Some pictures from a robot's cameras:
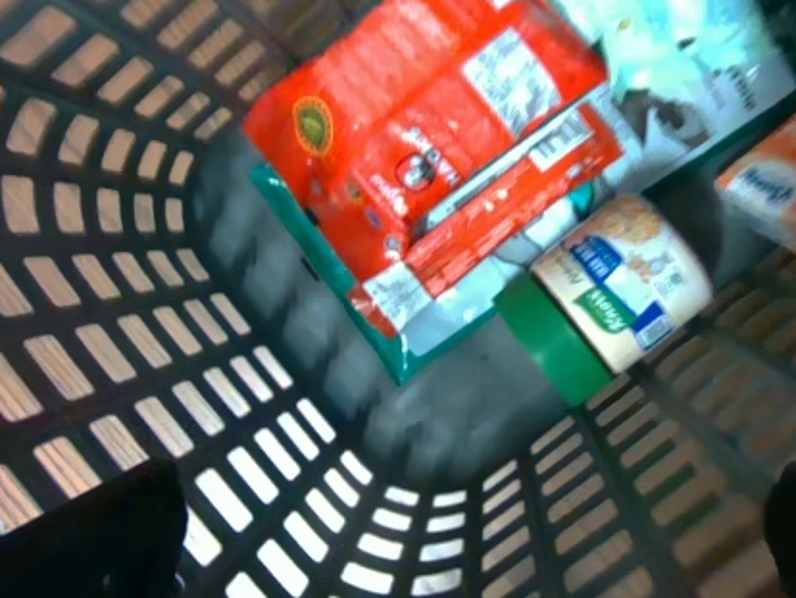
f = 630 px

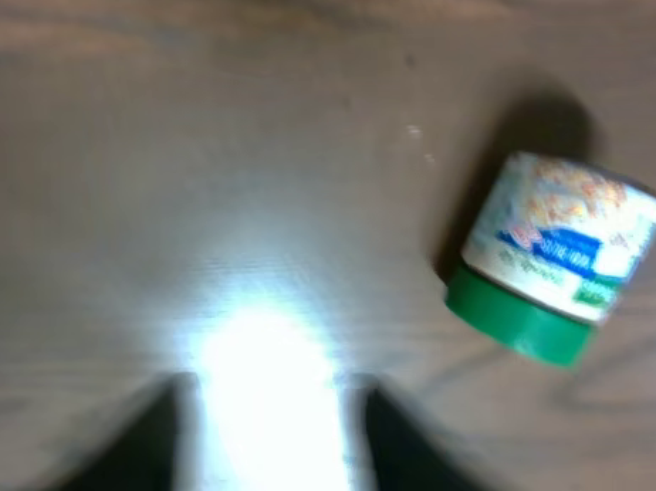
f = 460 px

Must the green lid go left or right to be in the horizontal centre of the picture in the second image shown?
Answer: Left
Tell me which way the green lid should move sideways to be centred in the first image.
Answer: Left
